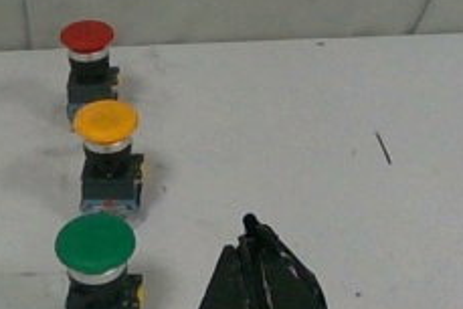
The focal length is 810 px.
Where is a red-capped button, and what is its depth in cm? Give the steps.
Position in the image: (83, 35)
Edge pixels: (61, 37), (114, 37)
Apparent size = 114 - 61 = 53 px
Real size ≈ 3.6 cm
Distance from the camera = focal length × real size / apparent size = 810 × 3.6 / 53 = 55.0 cm
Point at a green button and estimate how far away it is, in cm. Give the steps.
Position in the image: (98, 243)
Edge pixels: (55, 243), (134, 243)
Apparent size = 134 - 55 = 79 px
Real size ≈ 3.7 cm
Distance from the camera = focal length × real size / apparent size = 810 × 3.7 / 79 = 37.9 cm
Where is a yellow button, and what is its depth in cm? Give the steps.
Position in the image: (106, 122)
Edge pixels: (73, 122), (136, 122)
Apparent size = 136 - 73 = 63 px
Real size ≈ 3.6 cm
Distance from the camera = focal length × real size / apparent size = 810 × 3.6 / 63 = 46.3 cm
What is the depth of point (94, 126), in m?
0.465
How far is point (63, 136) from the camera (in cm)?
58.8
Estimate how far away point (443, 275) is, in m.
0.458
